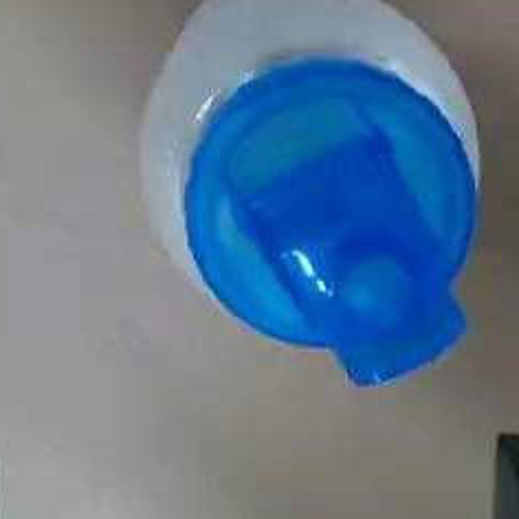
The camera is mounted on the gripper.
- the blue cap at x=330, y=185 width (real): 59 mm
